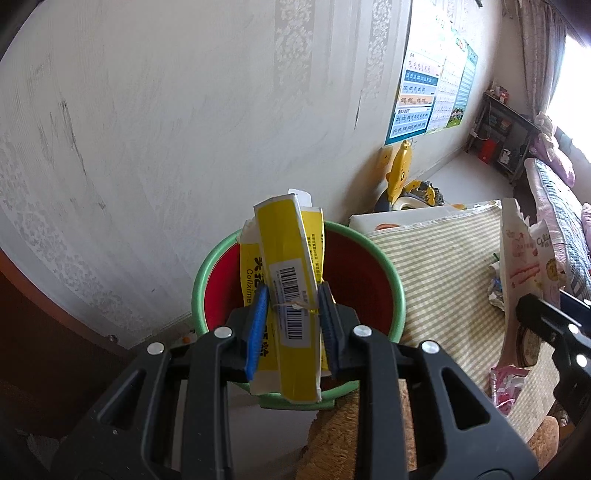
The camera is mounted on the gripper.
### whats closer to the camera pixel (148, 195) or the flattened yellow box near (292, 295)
The flattened yellow box near (292, 295) is the nearer one.

